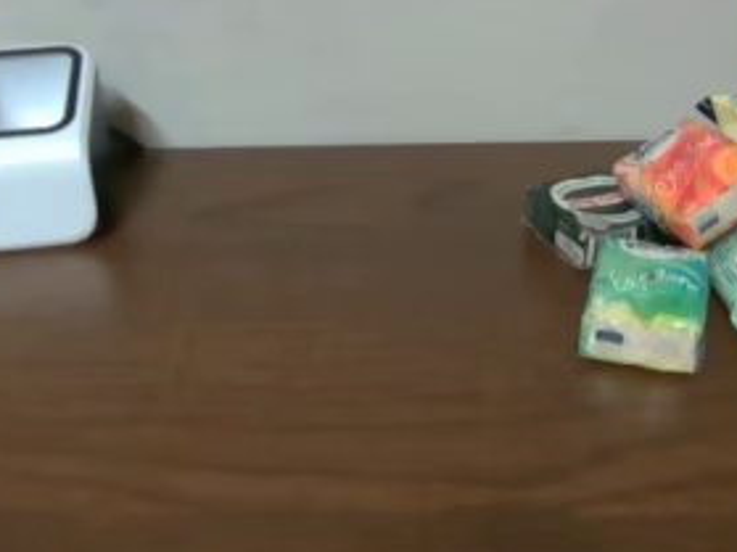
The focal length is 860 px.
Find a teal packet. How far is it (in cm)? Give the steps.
Position in the image: (645, 305)
Edge pixels: (591, 295), (703, 314)
Span in the image = √((703 − 591)² + (314 − 295)²) = 114 px
True span ≈ 4.9 cm
Depth = focal length × true span ÷ span in the image = 860 × 4.9 ÷ 114 = 37.0 cm
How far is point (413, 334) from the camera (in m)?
0.417
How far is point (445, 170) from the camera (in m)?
0.576
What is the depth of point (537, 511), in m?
0.316
